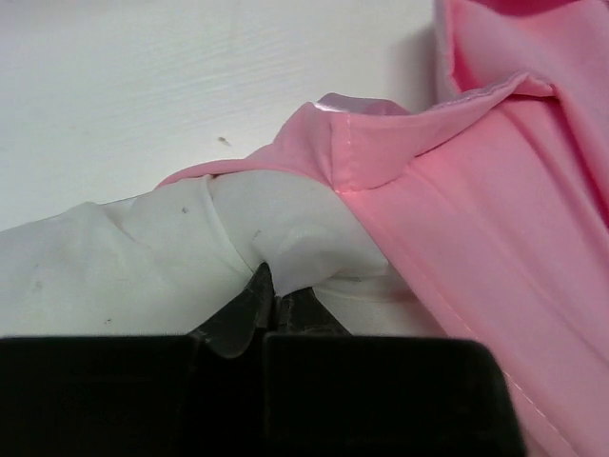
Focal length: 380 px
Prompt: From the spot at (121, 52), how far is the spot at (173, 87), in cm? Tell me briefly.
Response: As the crow flies, the spot at (121, 52) to the spot at (173, 87) is 5.2 centimeters.

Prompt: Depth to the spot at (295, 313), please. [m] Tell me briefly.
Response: Along the camera's viewing axis, the spot at (295, 313) is 0.094 meters out.

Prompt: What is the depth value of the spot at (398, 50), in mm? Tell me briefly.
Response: The camera sees the spot at (398, 50) at a depth of 313 millimeters.

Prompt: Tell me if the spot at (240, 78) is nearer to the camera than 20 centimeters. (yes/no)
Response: no

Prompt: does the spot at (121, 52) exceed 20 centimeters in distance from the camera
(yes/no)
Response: yes

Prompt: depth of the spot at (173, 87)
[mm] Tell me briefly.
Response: The camera is separated from the spot at (173, 87) by 301 millimeters.

